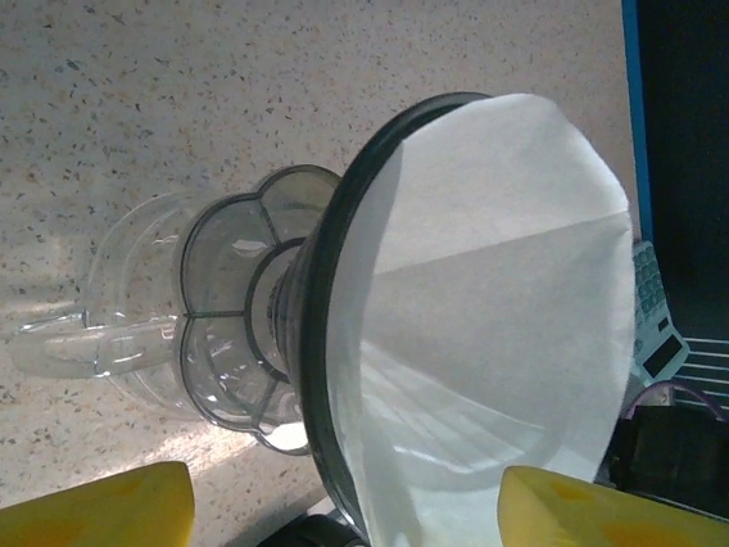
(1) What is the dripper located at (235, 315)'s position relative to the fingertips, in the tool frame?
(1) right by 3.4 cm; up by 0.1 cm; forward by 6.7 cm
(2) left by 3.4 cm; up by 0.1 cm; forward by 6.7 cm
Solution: (2) left by 3.4 cm; up by 0.1 cm; forward by 6.7 cm
